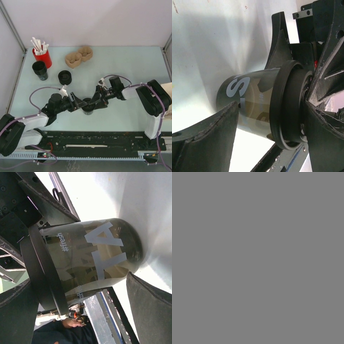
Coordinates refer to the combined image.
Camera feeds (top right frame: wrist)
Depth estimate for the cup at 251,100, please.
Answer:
The cup at 251,100 has a depth from the camera of 13.3cm.
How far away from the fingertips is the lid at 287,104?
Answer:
The gap between the jaw tips and the lid at 287,104 is about 3.4cm.
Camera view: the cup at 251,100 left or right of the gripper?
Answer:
Relative to the end effector, the cup at 251,100 falls on the left.
